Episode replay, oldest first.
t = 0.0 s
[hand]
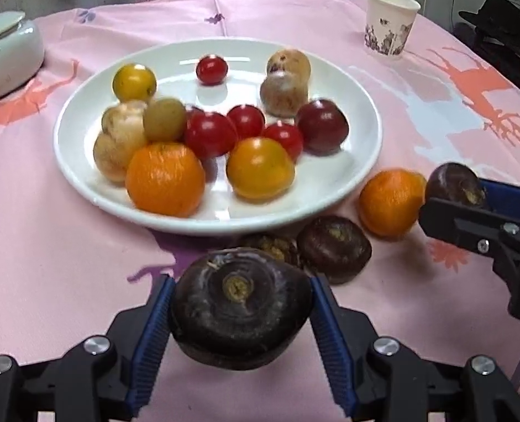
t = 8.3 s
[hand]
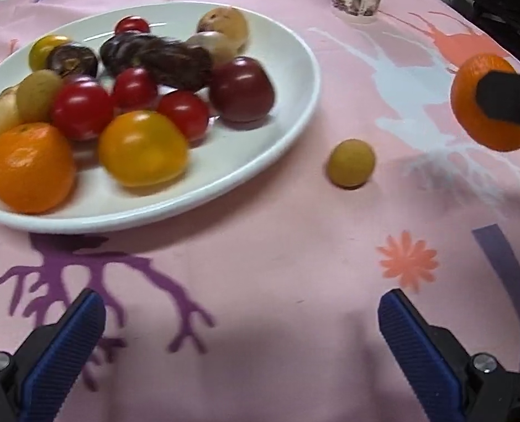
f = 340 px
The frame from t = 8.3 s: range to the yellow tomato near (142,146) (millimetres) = 144
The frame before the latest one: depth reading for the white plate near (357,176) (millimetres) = 199
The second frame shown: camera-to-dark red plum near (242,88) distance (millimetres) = 175
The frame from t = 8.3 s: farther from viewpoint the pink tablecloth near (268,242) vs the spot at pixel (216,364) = pink tablecloth near (268,242)
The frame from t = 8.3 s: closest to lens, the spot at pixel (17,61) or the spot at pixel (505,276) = spot at pixel (505,276)
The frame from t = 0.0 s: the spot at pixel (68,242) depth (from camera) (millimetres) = 194
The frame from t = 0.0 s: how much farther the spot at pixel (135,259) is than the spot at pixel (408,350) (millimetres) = 117
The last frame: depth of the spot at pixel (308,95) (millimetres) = 183
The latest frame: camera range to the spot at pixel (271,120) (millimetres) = 198
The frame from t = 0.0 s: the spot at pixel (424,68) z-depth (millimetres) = 385
